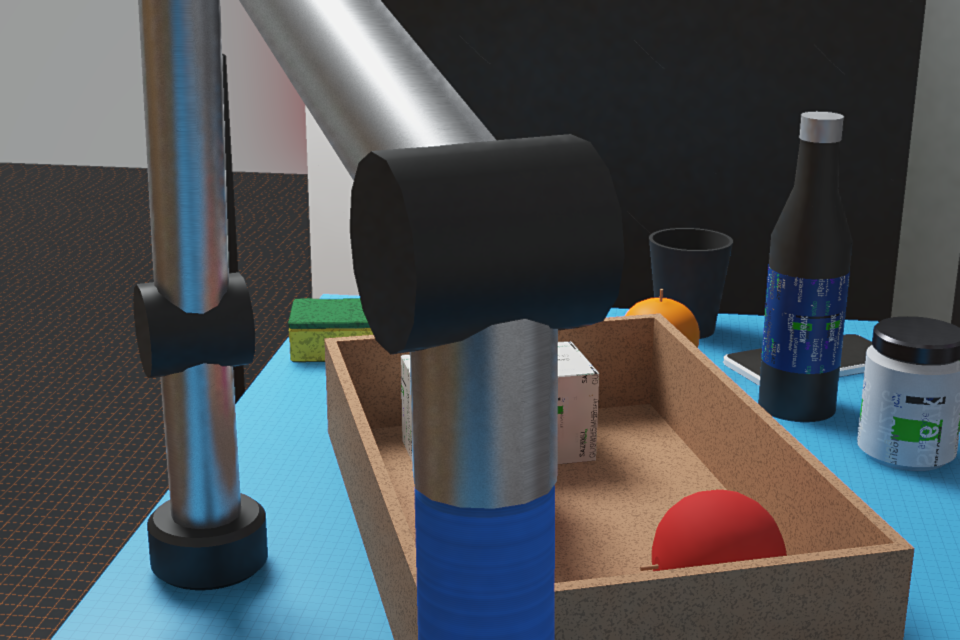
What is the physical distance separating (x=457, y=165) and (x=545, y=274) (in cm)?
3.6

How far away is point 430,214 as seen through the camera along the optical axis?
0.345 m

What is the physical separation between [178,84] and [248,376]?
2939 mm

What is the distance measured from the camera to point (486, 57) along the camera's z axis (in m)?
1.465

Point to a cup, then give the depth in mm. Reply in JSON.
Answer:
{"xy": [691, 271], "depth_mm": 1198}

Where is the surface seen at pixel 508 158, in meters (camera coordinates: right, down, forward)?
(0.007, -0.042, 0.363)

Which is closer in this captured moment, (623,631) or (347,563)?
(623,631)

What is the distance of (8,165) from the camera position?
5.851 m

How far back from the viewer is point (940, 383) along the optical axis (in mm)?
949

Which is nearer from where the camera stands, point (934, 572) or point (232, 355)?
point (232, 355)

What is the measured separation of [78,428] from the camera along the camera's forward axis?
3287mm

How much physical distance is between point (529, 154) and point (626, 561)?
0.525 metres

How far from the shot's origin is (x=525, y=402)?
0.373 metres

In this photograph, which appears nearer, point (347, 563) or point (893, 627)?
point (893, 627)

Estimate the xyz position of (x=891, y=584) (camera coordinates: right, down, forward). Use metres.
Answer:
(0.215, 0.138, 0.722)

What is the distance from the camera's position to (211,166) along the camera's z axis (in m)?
0.740

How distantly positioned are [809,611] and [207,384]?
1.161 feet

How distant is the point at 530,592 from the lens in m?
0.391
